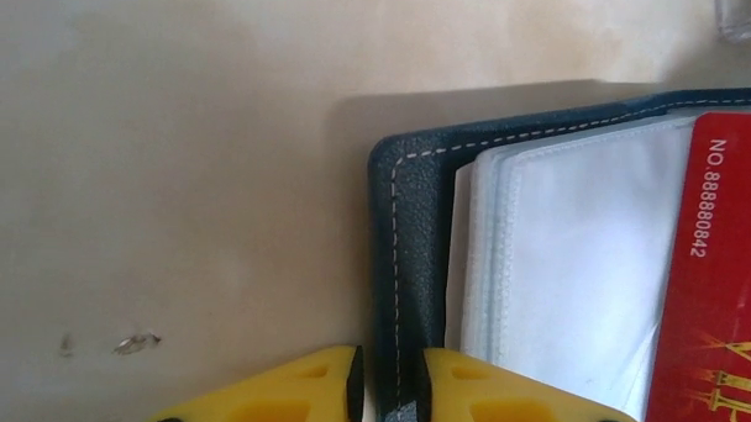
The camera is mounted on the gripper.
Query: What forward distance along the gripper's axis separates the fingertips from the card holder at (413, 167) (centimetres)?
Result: Roughly 0.7 cm ahead of the tips.
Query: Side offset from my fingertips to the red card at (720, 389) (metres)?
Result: 0.076 m right or so.
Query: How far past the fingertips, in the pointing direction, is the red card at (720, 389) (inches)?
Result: The red card at (720, 389) is 0.4 in ahead.
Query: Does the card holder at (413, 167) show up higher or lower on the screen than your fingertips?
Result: In the picture, the card holder at (413, 167) appears higher than the fingertips.
